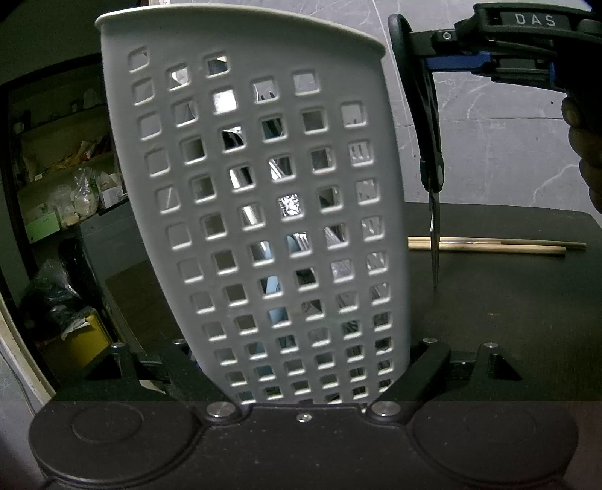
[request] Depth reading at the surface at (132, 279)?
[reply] roughly 414 millimetres
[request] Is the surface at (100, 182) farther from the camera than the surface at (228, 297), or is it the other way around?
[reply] the surface at (100, 182)
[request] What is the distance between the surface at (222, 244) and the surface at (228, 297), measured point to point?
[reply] roughly 17 millimetres
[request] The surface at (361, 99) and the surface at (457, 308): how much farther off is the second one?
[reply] roughly 125 millimetres
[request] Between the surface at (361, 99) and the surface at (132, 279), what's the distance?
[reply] roughly 470 millimetres
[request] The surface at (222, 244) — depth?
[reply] roughly 75 millimetres
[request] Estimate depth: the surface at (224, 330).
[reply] roughly 84 millimetres
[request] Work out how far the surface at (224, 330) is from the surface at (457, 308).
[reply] roughly 177 millimetres
